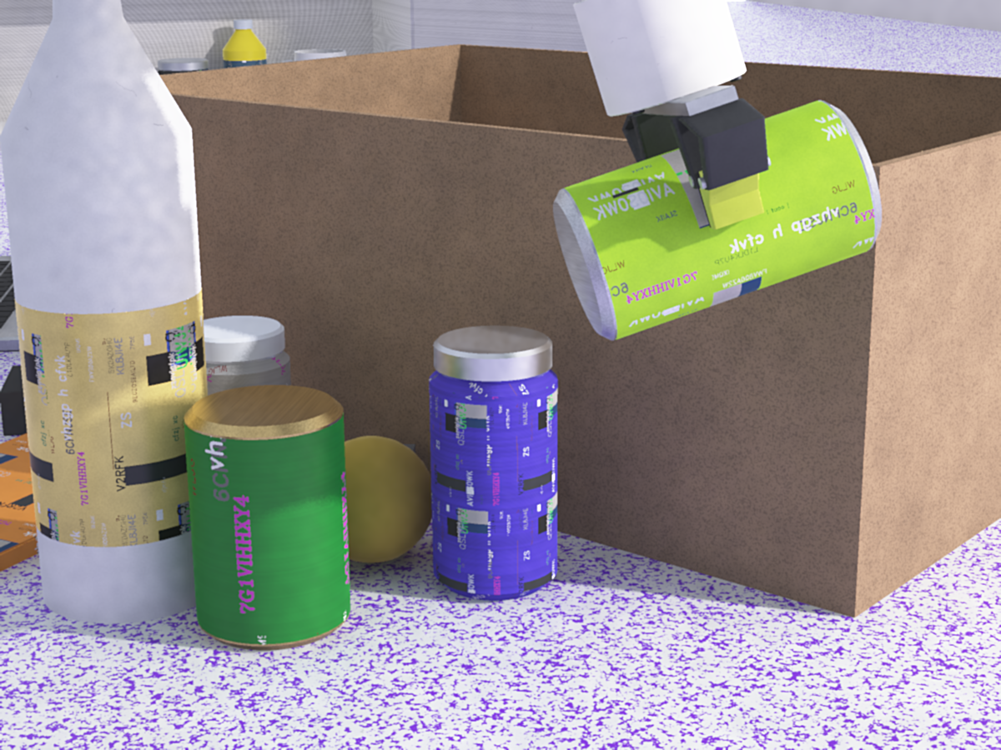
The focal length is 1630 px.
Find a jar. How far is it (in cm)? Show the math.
Location: (494, 462)
Endpoints: (492, 326), (492, 600)
Size in the image = 600 - 326 = 274 px
True size ≈ 13.6 cm
Distance = focal length × true size / size in the image = 1630 × 13.6 / 274 = 80.9 cm
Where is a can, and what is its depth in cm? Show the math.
Location: (269, 515)
Endpoints: (261, 385), (278, 649)
Size in the image = √((278 - 261)² + (649 - 385)²) = 265 px
True size ≈ 12.6 cm
Distance = focal length × true size / size in the image = 1630 × 12.6 / 265 = 77.5 cm
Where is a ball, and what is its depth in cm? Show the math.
Location: (384, 498)
Endpoints: (386, 438), (391, 559)
Size in the image = √((391 - 386)² + (559 - 438)²) = 121 px
True size ≈ 6.2 cm
Distance = focal length × true size / size in the image = 1630 × 6.2 / 121 = 83.5 cm
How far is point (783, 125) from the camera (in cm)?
65.8
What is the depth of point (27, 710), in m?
0.705
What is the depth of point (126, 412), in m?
0.762
